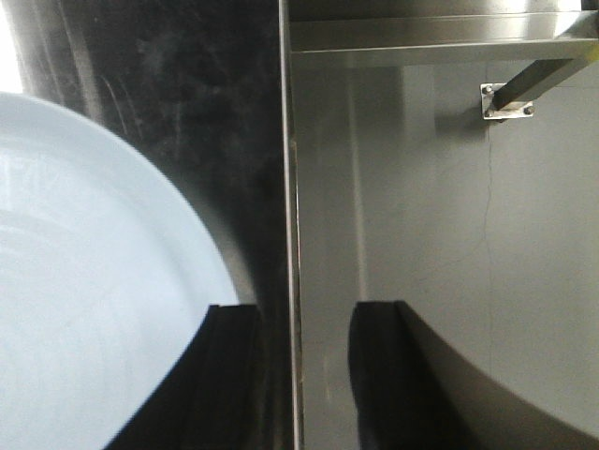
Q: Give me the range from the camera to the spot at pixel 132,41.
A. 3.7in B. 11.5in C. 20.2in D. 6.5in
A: D.
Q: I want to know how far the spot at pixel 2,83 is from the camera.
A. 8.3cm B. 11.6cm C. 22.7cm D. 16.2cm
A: D.
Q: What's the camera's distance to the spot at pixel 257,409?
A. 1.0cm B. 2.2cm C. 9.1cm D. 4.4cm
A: C.
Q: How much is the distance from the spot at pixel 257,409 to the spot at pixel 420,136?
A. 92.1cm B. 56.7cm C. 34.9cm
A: A.
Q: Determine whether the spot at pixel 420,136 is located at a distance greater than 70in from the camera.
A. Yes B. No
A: B.
